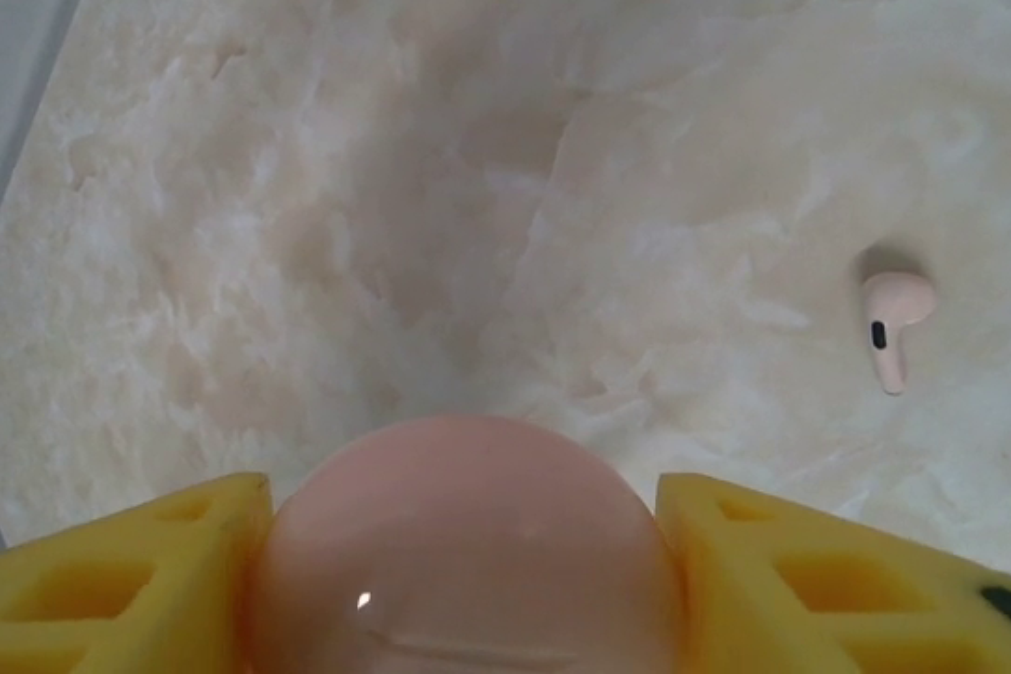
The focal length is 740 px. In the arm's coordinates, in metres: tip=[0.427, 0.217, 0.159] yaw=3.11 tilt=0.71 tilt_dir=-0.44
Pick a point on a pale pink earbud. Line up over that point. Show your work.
Pale pink earbud: pixel (898, 300)
Where the gripper would land: (467, 511)
Gap right in the image ≈ 0.030 m
Gap up in the image ≈ 0.003 m
Image right, in the arm's axes = (cos(yaw), sin(yaw)) = (cos(3.11), sin(3.11)) = (-1.000, 0.032)
Image up, in the arm's axes = (-sin(yaw), cos(yaw)) = (-0.032, -1.000)
Move = gap right * image right + gap up * image up = 0.030 * (-1.000, 0.032) + 0.003 * (-0.032, -1.000) = (-0.030, -0.002) m
Goal = tip + move = (0.427, 0.217) + (-0.030, -0.002) = (0.397, 0.215) m
Length of the move = sqrt((-0.030)^2 + (-0.002)^2) = 0.030 m
Lined up before moving (within 0.02 m)? 0.030 >= 0.02, so no
